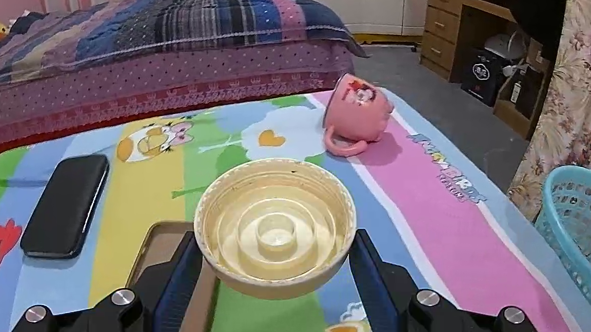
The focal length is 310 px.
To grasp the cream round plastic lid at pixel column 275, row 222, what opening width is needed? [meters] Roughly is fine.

My estimate is 0.06 m.

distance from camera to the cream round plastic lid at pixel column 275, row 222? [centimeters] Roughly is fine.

It's about 12 cm away.

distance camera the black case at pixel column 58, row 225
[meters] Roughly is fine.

About 0.27 m.

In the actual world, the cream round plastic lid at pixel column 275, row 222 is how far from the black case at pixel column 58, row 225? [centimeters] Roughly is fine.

It comes to 28 cm.

